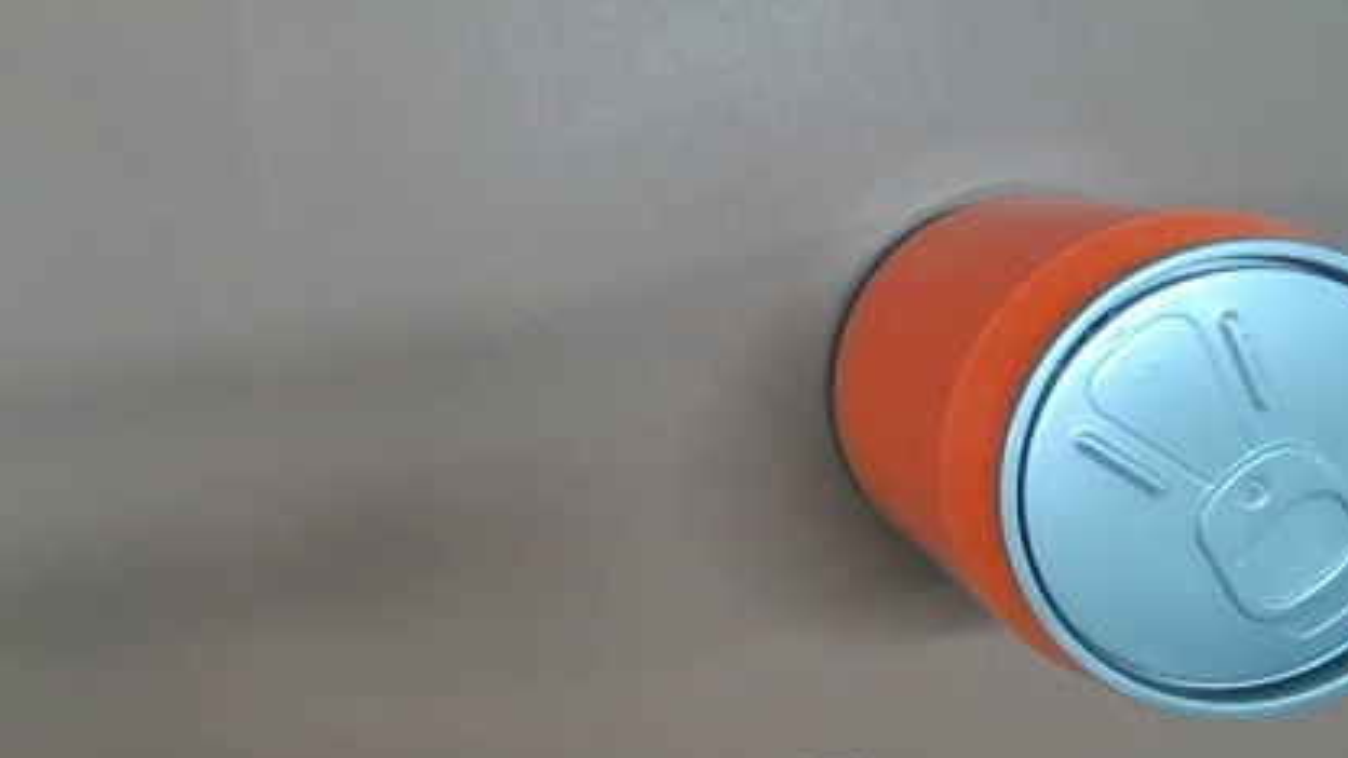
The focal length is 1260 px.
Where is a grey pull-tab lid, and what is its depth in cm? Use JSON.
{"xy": [1249, 445], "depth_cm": 41.8}
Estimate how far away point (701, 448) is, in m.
0.631
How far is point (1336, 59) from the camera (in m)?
0.596
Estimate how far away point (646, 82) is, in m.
0.604
